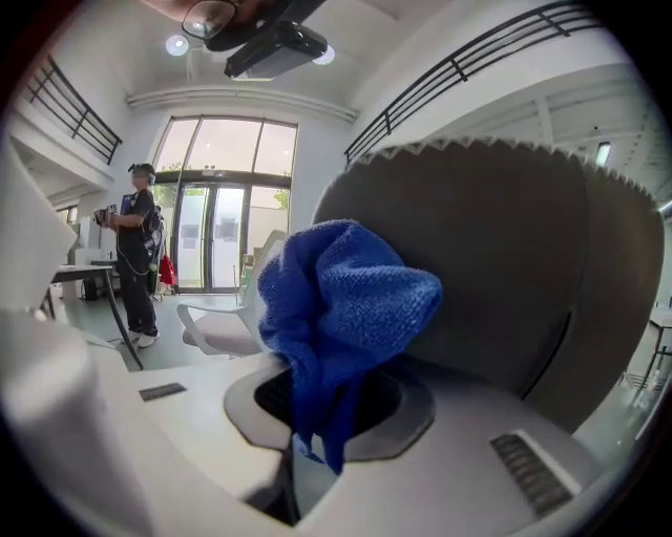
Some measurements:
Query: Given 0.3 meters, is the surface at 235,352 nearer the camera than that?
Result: no
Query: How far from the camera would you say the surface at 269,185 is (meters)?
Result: 3.43 meters
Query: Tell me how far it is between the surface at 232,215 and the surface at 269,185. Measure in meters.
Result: 1.14 meters
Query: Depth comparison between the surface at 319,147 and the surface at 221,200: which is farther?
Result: the surface at 319,147
